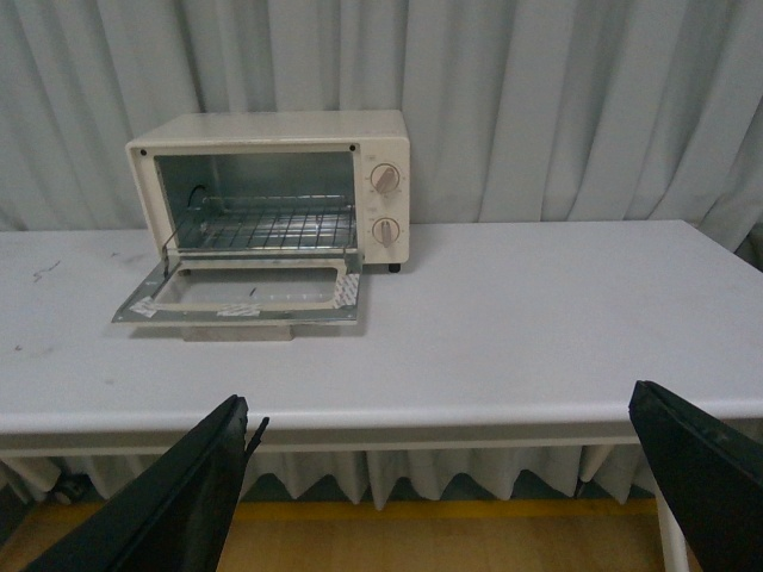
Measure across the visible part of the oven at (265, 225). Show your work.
Actual size ≈ 35.7 cm
Endpoints: (148, 225), (408, 225)
Apparent size = 408 − 148 = 260 px
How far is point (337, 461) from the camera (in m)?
0.973
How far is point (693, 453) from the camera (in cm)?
8.2
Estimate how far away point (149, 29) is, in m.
0.667
